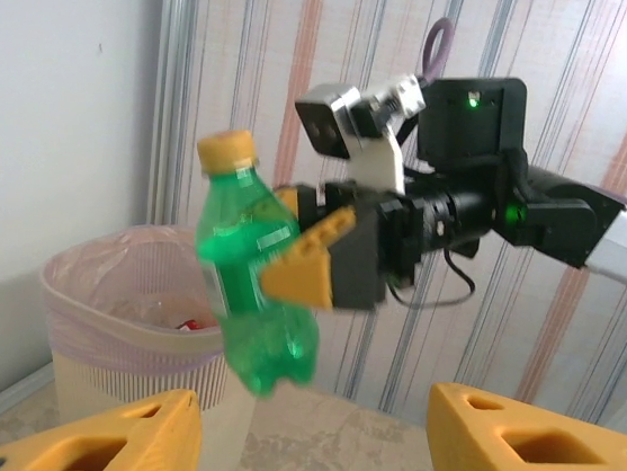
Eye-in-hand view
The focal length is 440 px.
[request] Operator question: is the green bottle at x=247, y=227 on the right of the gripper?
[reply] No
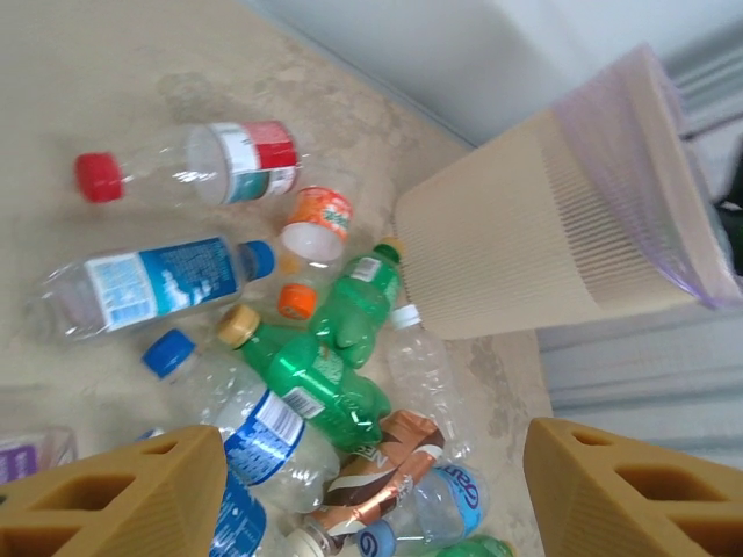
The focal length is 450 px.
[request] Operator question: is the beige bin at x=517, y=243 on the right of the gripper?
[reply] Yes
